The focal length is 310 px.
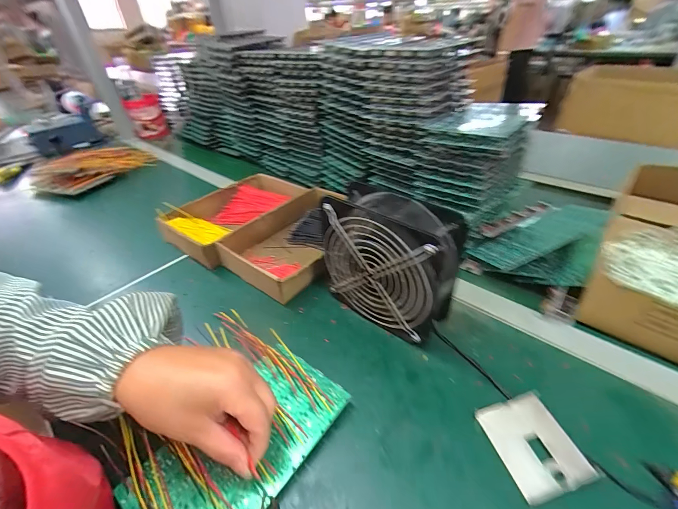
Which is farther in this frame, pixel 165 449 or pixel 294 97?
pixel 294 97

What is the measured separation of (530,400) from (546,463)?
5.0cm

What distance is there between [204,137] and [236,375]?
96.5 cm

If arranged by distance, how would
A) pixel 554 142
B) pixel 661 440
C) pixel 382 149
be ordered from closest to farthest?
pixel 661 440
pixel 382 149
pixel 554 142

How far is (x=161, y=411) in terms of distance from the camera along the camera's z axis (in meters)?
0.212

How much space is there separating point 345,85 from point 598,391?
530 mm

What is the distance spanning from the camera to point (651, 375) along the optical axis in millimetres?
326

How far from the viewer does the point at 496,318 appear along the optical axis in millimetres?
384

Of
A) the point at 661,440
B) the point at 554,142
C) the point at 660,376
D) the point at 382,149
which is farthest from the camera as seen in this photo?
the point at 554,142

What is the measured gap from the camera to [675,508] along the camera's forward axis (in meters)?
0.232

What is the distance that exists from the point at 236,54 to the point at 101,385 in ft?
2.373

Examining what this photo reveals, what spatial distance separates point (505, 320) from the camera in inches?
15.01

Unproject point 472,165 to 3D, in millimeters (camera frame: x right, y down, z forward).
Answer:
(184, -122, 427)

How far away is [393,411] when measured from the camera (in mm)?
299

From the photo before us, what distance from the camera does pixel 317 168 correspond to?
27.40 inches

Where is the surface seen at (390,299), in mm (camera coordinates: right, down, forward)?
(57, 49, 339)

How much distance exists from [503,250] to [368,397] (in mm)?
280

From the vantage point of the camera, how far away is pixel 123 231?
3.050 ft

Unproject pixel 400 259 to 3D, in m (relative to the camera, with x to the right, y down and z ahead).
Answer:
(0.059, 0.005, 0.298)

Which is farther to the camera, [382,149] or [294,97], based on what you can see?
[294,97]

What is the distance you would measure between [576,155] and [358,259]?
1.107m

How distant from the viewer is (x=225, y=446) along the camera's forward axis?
0.226m

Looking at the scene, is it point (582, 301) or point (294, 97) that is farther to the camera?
point (294, 97)
